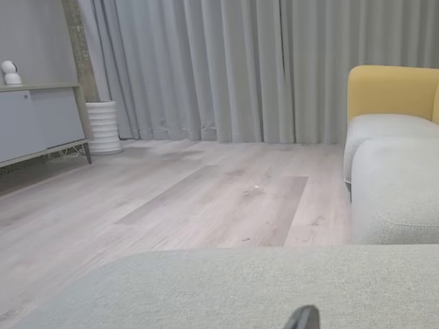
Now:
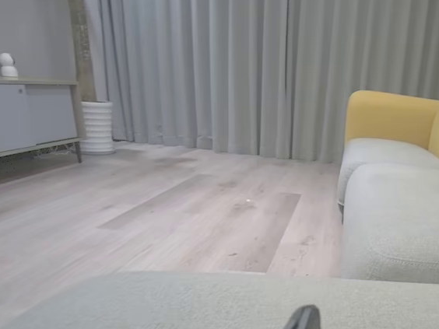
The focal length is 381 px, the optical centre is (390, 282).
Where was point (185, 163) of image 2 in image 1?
[192, 156]
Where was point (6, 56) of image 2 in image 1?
[8, 64]
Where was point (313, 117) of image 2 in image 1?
[314, 99]
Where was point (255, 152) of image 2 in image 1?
[260, 139]
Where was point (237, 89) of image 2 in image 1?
[235, 77]
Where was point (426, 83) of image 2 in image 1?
[426, 53]
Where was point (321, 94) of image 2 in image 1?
[320, 74]
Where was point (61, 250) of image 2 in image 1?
[82, 247]
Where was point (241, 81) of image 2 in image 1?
[239, 68]
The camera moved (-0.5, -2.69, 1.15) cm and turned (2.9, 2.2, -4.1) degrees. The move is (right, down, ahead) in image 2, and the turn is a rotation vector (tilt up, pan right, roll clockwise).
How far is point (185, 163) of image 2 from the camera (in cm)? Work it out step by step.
Match in image 1: (192, 156)
Lens distortion: small
Without the rotation = (192, 156) rotated by (-2.9, -2.2, 4.1) degrees = (185, 160)
Shift in y = 160 - 163 = -3 px, too small to triangulate
Estimated depth ≈ 288.9 cm
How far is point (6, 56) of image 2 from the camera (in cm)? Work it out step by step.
Match in image 1: (8, 64)
Lens distortion: too large to triangulate
Estimated depth ≈ 212.2 cm
